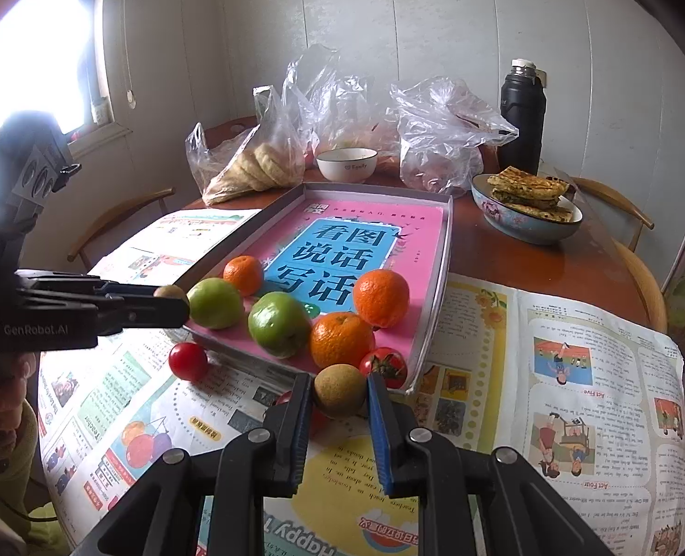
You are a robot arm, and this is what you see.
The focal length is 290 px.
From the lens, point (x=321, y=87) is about 489 mm away.
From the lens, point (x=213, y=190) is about 518 mm away.
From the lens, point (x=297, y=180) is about 528 mm away.
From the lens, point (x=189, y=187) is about 1155 mm away.
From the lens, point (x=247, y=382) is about 191 mm away.
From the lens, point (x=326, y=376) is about 110 mm away.
